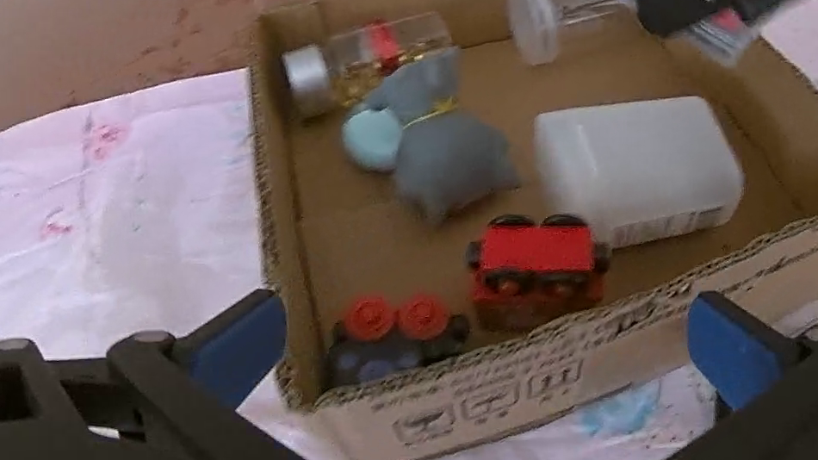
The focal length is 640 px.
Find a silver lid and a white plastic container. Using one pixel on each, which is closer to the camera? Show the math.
Silver lid: pixel (309, 81), depth ≈ 32.9 cm
White plastic container: pixel (637, 170), depth ≈ 26.5 cm
Comparison: 26.5 < 32.9
Answer: white plastic container
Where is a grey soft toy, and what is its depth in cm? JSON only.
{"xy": [448, 149], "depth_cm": 28.2}
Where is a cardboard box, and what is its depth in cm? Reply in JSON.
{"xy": [753, 265], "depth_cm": 21.0}
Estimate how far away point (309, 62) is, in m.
0.332
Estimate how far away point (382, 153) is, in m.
0.314
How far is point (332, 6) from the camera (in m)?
0.357
